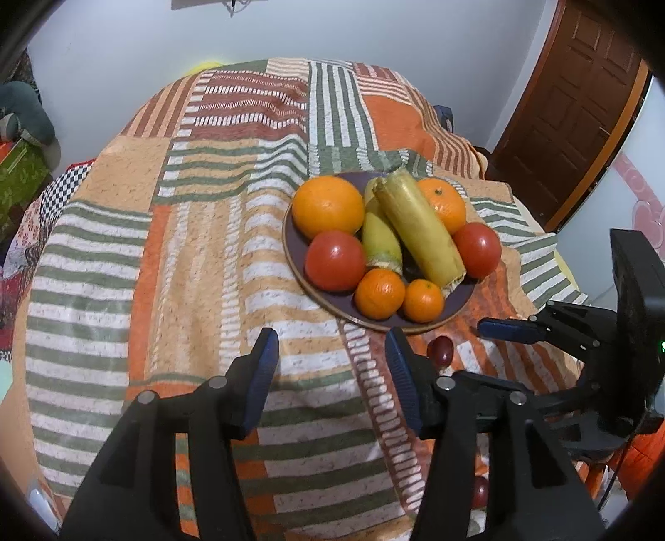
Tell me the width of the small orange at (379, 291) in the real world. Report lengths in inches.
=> 1.3 inches.
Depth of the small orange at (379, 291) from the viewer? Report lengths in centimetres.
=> 17.3 centimetres.
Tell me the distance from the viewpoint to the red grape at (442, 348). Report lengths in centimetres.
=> 16.8 centimetres.
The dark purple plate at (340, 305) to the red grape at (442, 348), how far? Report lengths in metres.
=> 0.082 metres.
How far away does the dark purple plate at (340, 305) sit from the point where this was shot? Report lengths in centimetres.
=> 18.7 centimetres.
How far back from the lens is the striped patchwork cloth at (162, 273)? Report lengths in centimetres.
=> 18.9 centimetres.
